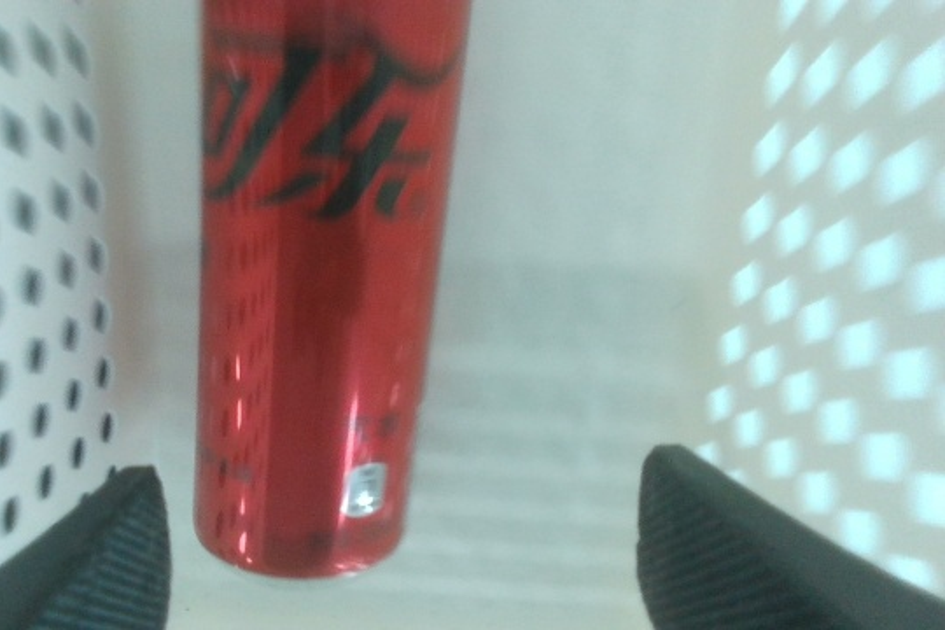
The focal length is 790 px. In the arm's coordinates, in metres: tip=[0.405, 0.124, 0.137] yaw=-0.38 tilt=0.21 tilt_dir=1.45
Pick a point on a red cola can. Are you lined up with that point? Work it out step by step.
Red cola can: at (324, 263)
Going straight down, the gripper lands at: (422, 389)
Offset right in the picture ≈ -0.018 m
Offset up in the picture ≈ 0.033 m
Picture right, in the arm's axes = (cos(yaw), sin(yaw)) = (cos(-0.38), sin(-0.38)) = (0.929, -0.371)
Picture up, in the arm's axes = (-sin(yaw), cos(yaw)) = (0.371, 0.929)
Move = offset right × picture right + offset up × picture up = -0.018 × (0.929, -0.371) + 0.033 × (0.371, 0.929) = (-0.004, 0.037) m
Target = tip + move = (0.405, 0.124) + (-0.004, 0.037) = (0.401, 0.161) m
Length of the move = √((-0.004)² + 0.037²) = 0.037 m
Lined up (within 0.02 m)? 0.037 ≥ 0.02, so no
